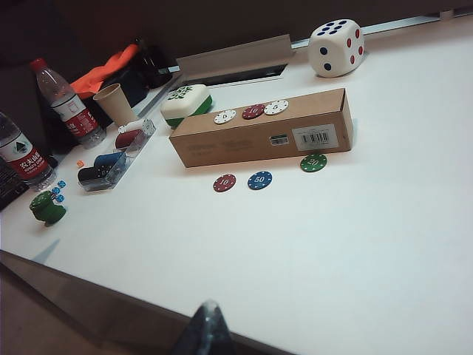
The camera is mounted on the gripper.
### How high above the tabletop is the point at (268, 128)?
It's 55 mm up.

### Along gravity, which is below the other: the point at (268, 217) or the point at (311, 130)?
The point at (268, 217) is lower.

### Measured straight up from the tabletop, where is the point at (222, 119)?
It's 68 mm up.

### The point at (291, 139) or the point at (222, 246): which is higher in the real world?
It's the point at (291, 139).

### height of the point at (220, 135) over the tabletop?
It's 55 mm up.

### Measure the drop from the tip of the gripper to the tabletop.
The tips are 227 mm up.

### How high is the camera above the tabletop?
The camera is at 306 mm.

